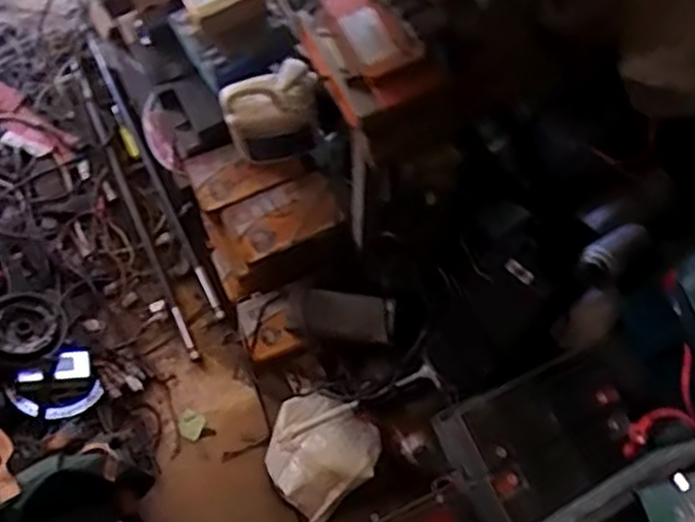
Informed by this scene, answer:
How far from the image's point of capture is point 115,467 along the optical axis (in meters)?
1.09

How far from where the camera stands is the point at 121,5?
1.18 meters

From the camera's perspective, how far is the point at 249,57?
1.10 metres

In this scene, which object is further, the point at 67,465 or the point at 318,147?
the point at 318,147

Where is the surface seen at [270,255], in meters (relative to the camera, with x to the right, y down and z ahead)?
(-0.116, -0.009, 1.144)

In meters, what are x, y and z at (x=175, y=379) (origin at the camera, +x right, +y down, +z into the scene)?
(-0.288, 0.198, 1.273)

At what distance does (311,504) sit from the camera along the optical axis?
1125 millimetres

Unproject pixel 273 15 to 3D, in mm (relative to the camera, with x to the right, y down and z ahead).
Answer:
(-107, -357, 1088)

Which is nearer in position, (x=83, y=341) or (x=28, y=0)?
(x=83, y=341)

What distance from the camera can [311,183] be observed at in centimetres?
116.7

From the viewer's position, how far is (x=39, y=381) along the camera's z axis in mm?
1207

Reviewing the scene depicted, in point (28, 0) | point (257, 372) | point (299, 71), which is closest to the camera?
point (299, 71)

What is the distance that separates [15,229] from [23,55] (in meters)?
0.34

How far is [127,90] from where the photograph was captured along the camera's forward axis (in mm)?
1346

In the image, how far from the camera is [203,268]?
4.287ft

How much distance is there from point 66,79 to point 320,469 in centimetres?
83.3

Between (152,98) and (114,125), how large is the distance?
13.4 centimetres

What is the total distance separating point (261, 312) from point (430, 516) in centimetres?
41.7

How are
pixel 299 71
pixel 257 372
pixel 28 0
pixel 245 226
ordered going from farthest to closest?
pixel 28 0
pixel 257 372
pixel 245 226
pixel 299 71

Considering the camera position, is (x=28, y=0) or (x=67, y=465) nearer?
(x=67, y=465)

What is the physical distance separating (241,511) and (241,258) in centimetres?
40.2

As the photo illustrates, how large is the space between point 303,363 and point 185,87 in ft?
1.58

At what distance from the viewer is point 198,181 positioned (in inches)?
45.92
